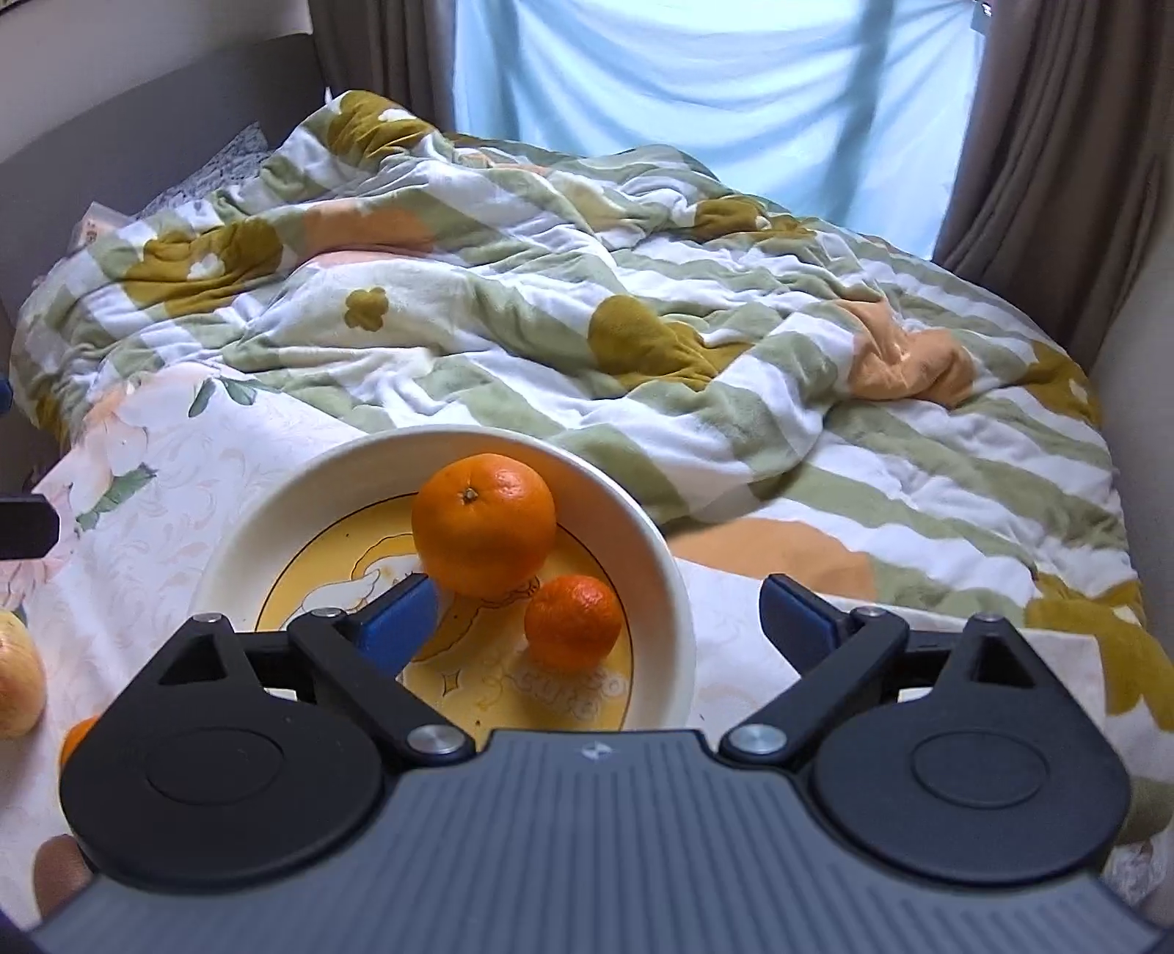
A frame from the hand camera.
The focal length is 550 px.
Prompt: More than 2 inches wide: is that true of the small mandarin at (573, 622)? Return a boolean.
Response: false

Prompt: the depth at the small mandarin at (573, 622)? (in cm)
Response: 18.3 centimeters

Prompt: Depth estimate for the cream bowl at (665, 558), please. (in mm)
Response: 198 millimeters

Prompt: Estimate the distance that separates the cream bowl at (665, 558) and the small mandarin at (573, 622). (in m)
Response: 0.041 meters

